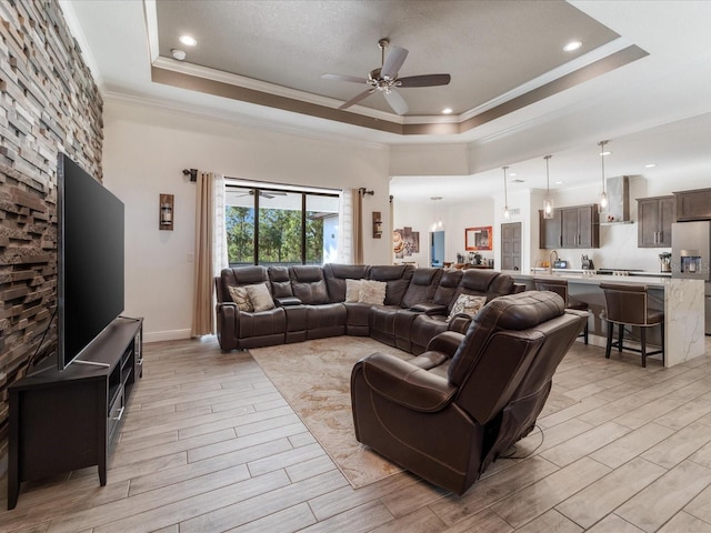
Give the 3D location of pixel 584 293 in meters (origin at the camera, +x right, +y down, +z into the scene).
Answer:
(3.16, 0.38, 4.84)

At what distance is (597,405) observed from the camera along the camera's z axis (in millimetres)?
2840

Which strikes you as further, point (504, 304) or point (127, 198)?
point (127, 198)

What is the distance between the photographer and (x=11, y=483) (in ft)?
5.43

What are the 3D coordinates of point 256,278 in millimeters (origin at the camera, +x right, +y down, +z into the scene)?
(-1379, 162, 4871)

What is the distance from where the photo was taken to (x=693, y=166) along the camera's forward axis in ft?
20.2

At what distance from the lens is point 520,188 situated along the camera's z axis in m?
8.27

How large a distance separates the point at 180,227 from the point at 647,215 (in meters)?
8.33

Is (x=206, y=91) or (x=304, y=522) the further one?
(x=206, y=91)

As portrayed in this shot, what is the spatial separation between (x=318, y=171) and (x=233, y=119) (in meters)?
1.49

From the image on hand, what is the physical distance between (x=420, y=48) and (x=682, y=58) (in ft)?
8.07

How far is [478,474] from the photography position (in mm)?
1752

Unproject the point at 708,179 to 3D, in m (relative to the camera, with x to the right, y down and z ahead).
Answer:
(6.32, -1.56, 6.29)

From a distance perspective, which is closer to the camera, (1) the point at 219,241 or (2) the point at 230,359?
(2) the point at 230,359

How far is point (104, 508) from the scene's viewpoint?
170cm

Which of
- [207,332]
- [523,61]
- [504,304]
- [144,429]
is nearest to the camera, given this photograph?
[504,304]

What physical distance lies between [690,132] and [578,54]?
2224 mm

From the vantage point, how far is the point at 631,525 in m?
1.60

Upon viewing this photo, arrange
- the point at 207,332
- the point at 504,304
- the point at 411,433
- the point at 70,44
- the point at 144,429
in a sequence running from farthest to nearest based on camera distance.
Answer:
the point at 207,332, the point at 70,44, the point at 144,429, the point at 411,433, the point at 504,304

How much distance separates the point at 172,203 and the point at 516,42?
14.9ft

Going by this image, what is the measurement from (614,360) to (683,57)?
3.13m

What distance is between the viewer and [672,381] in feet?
11.2

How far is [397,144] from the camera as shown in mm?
6473
